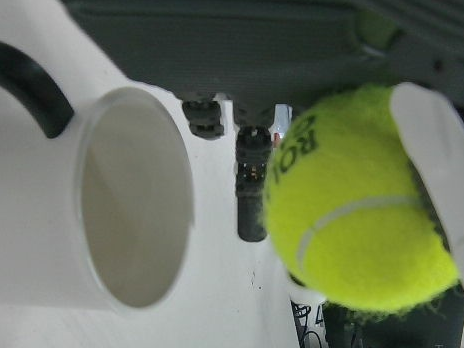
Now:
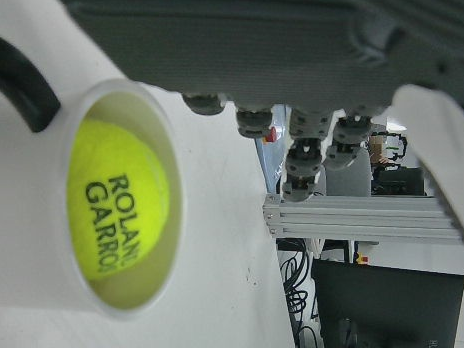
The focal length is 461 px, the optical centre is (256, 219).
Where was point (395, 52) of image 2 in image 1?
on the gripper
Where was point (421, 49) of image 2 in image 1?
on the gripper
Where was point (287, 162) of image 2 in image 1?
moved
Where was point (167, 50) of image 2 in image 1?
on the gripper
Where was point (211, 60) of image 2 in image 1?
on the gripper
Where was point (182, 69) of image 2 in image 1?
on the gripper
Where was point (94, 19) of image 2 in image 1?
on the gripper
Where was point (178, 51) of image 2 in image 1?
on the gripper
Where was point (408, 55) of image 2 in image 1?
on the gripper
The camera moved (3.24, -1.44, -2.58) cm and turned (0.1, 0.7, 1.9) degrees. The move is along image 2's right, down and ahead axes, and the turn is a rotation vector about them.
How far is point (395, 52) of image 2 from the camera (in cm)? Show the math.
In image 1: it moves with the camera, so can't triangulate
Depth ≈ 8.9 cm
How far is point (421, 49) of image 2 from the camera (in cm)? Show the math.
In image 1: it moves with the camera, so can't triangulate
Depth ≈ 8.8 cm
